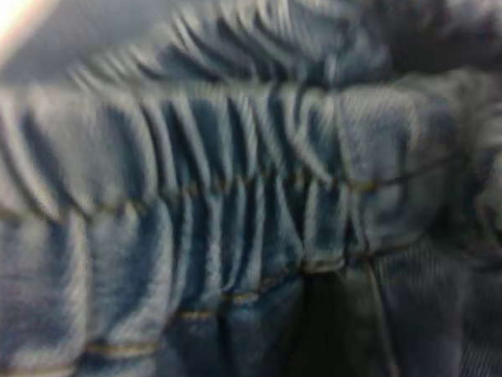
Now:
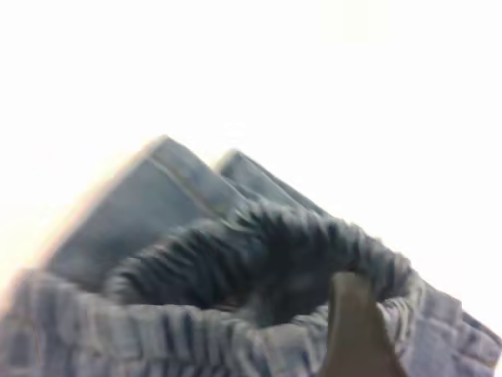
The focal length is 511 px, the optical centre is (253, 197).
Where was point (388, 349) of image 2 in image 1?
on the gripper
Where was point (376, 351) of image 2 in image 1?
on the gripper
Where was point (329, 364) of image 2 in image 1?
on the gripper
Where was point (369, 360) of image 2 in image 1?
on the gripper
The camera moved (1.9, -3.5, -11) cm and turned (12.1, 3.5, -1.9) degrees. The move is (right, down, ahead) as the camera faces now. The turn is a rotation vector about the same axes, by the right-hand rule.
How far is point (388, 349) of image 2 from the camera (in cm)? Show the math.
In image 1: it moves with the camera, so can't triangulate
Depth ≈ 9.3 cm
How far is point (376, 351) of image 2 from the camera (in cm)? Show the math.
In image 1: it moves with the camera, so can't triangulate
Depth ≈ 9.1 cm
